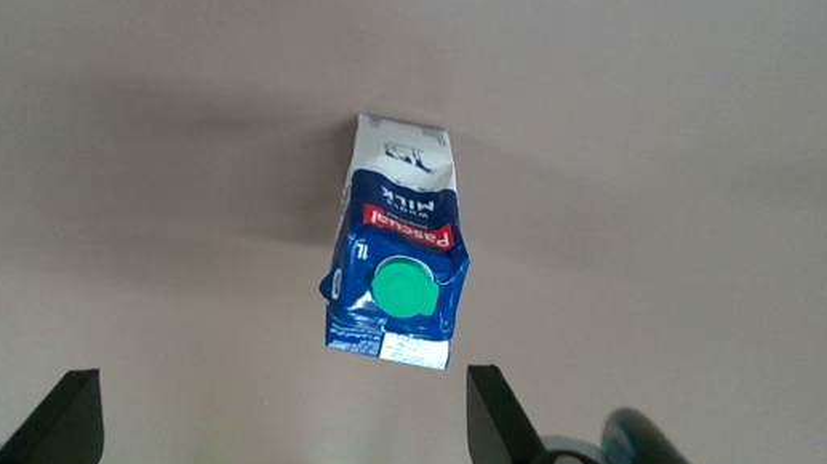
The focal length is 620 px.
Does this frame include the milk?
yep

